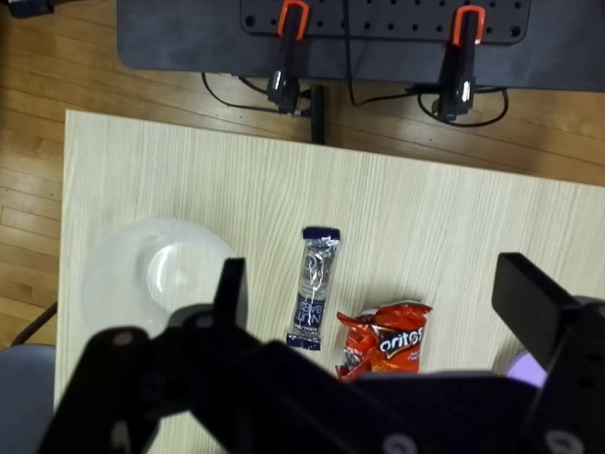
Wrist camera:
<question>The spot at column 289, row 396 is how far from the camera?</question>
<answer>8.1cm</answer>
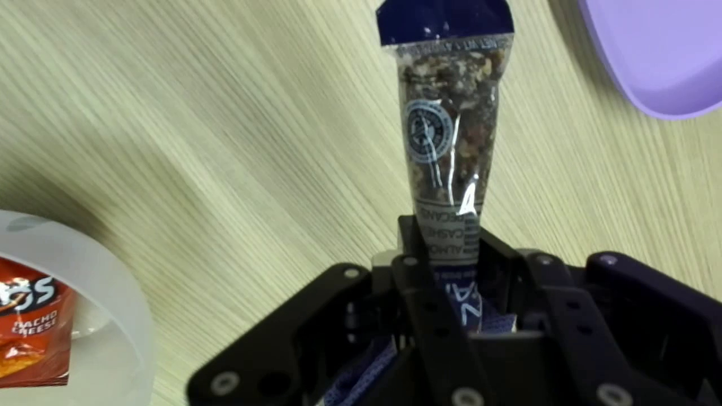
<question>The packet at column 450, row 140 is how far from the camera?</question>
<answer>13.2cm</answer>
